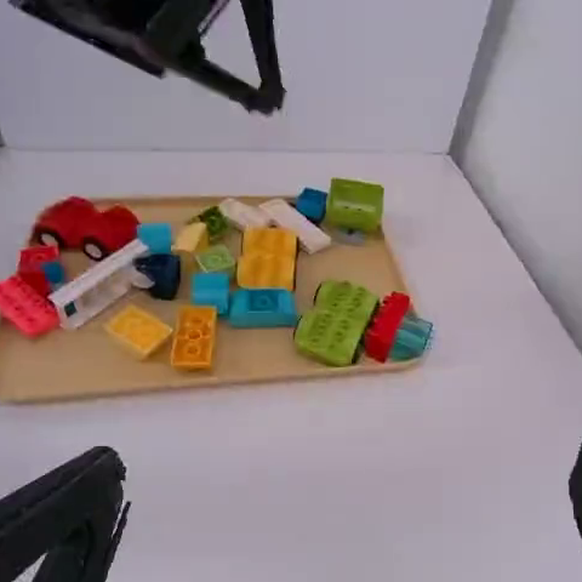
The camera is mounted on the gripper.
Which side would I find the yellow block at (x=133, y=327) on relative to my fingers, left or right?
Left, no doubt.
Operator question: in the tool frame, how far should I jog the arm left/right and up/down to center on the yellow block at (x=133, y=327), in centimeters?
It's 18.5 cm to the left and 12.9 cm down in the gripper's frame.
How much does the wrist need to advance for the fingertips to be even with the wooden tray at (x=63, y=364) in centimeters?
26.1 cm or so.
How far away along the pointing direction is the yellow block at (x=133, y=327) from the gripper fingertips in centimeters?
The yellow block at (x=133, y=327): 28.3 cm.
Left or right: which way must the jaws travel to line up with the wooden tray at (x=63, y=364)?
Left for the wooden tray at (x=63, y=364).
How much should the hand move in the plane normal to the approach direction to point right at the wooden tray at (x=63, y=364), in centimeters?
To line the gripper up with the wooden tray at (x=63, y=364) in its own frame, it should move 24.0 cm to the left and 15.2 cm down.
